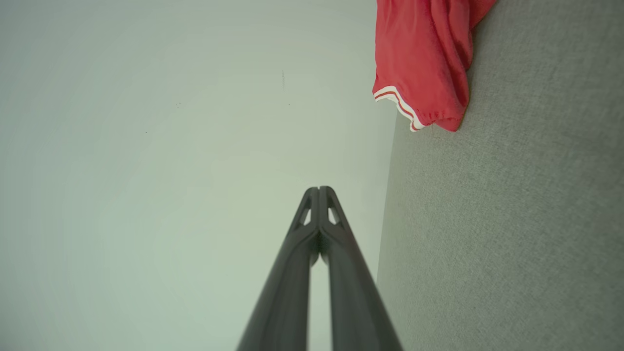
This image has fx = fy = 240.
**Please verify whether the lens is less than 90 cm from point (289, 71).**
yes

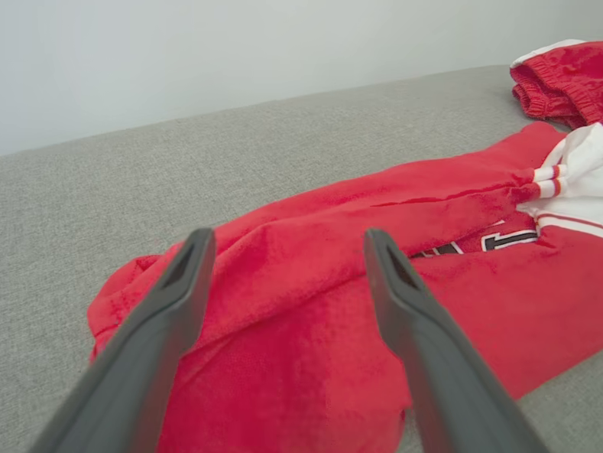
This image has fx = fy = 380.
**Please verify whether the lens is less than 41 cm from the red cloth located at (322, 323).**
yes

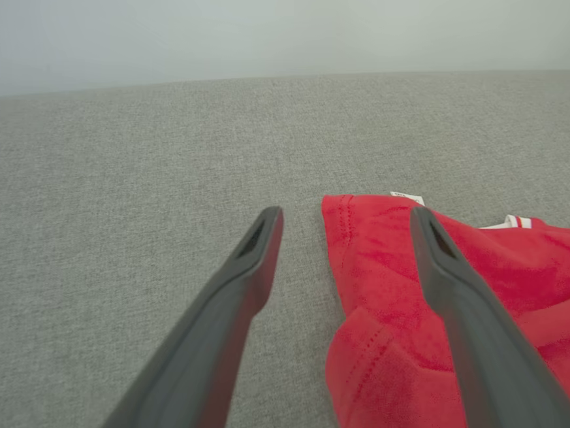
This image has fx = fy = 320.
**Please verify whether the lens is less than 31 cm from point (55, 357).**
yes

